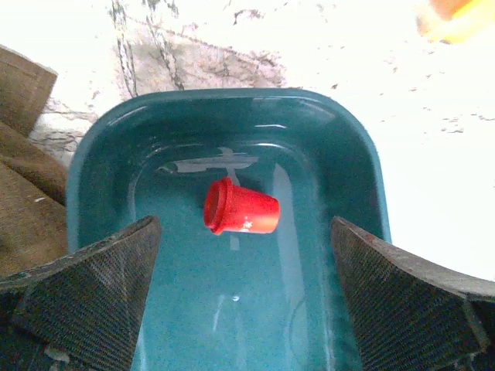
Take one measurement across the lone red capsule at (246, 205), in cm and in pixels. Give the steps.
Actual size ≈ 4.8 cm
Opposite edges: (204, 207), (279, 204)
Apparent size = √((279 - 204)² + (207 - 204)²) = 75 px
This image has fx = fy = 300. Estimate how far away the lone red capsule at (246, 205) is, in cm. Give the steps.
Depth = focal length · actual size / apparent size = 300 · 4.8 / 75 = 19.2 cm
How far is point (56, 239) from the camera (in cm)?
17.4
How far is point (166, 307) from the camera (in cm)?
20.2
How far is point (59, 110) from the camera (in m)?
0.206
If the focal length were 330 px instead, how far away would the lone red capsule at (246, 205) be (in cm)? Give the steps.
Depth = focal length · actual size / apparent size = 330 · 4.8 / 75 = 21.1 cm
